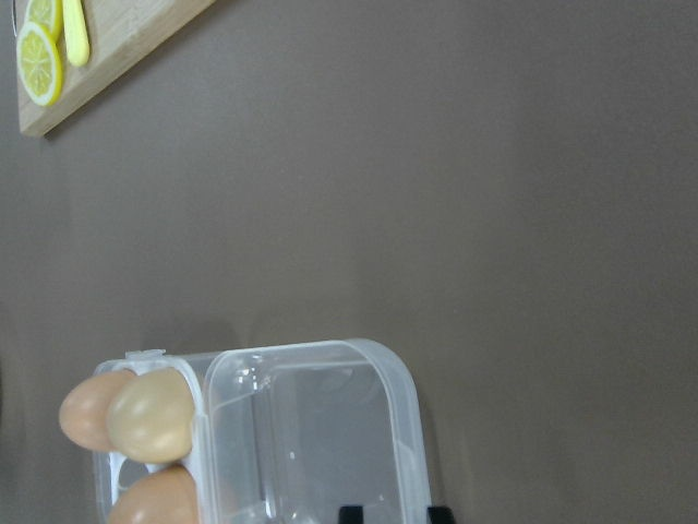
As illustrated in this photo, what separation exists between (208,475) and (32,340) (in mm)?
313

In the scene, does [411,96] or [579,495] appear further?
[411,96]

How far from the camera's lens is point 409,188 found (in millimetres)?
200

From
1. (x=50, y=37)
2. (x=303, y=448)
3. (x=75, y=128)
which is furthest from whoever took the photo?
(x=75, y=128)

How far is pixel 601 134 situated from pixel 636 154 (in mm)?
12

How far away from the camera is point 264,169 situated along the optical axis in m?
0.25

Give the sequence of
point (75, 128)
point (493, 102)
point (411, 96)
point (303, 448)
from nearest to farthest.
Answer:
1. point (493, 102)
2. point (411, 96)
3. point (303, 448)
4. point (75, 128)

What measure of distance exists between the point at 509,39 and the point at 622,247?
8.0 centimetres

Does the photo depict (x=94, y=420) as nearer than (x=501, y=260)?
No

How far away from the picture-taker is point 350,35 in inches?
8.61

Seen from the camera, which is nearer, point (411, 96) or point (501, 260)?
point (501, 260)

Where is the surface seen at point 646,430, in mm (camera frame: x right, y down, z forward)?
(88, 50, 149)

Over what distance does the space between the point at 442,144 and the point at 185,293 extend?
0.18 meters

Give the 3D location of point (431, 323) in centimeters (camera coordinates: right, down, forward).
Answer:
(3.1, 2.4, 19.4)

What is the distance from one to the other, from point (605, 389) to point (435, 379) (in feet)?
0.20

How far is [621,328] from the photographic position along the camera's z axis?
0.15 metres

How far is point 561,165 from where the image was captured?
6.46 inches

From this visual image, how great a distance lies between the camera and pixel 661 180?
0.481 feet

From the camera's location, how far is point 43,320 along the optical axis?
0.43 meters

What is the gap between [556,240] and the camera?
0.17m

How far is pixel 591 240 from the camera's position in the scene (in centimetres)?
15.8

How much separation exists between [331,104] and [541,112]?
95mm

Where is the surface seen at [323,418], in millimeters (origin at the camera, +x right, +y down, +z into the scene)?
(-12, 69, 220)
